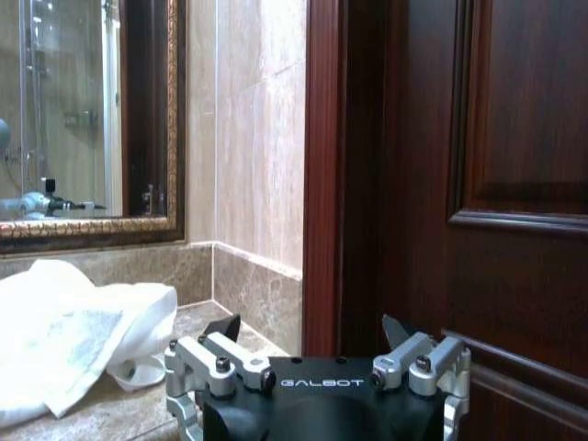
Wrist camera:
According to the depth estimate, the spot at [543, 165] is 359 mm from the camera.
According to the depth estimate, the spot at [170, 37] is 706 mm from the camera.
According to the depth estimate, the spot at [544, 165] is 358 mm from the camera.
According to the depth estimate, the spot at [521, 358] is 374 mm from the camera.
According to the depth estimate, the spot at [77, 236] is 615 mm from the camera.
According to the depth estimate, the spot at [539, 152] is 361 mm from the camera.
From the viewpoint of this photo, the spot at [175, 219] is 736 mm away.
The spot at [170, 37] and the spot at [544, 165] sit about 745 mm from each other.
